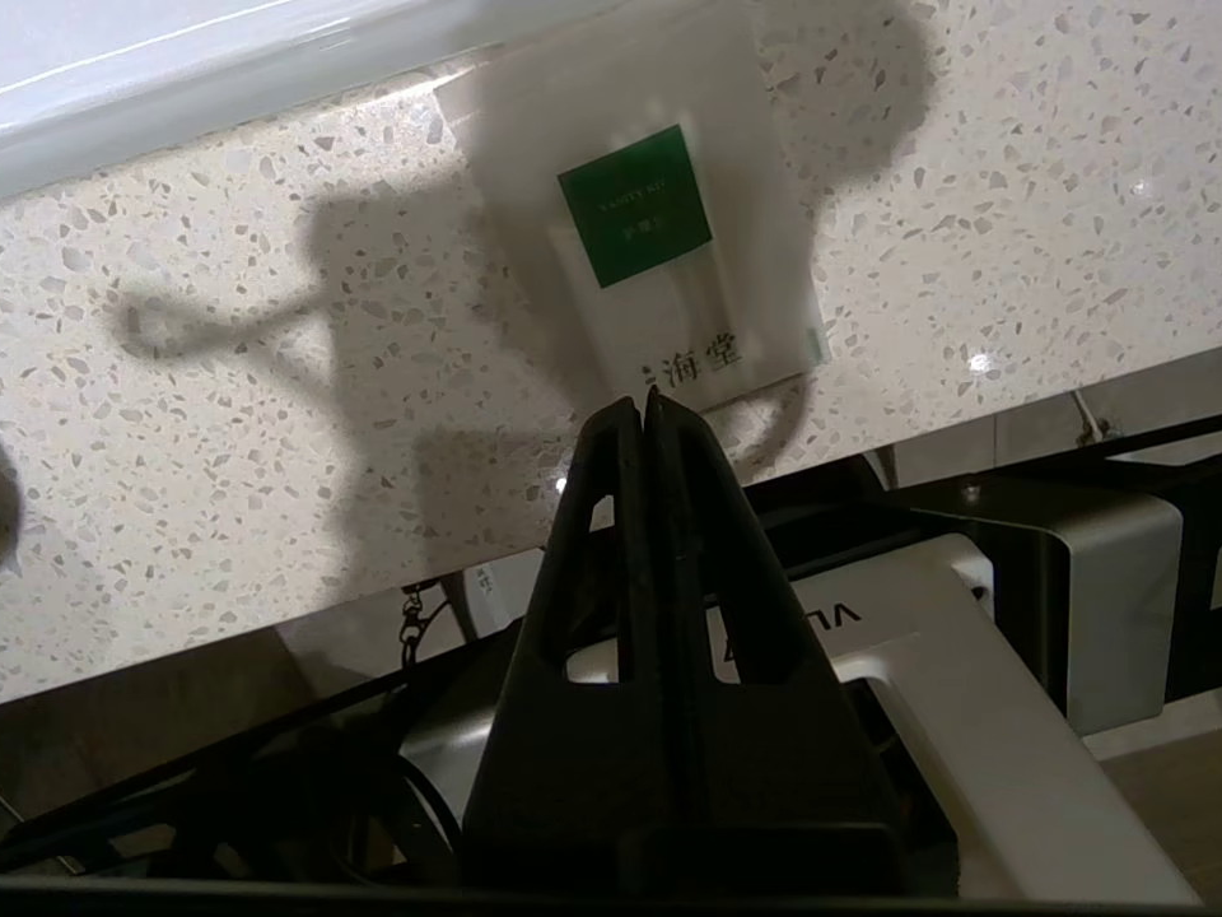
Measured across, the flat whitish sachet comes to 2.9 centimetres.
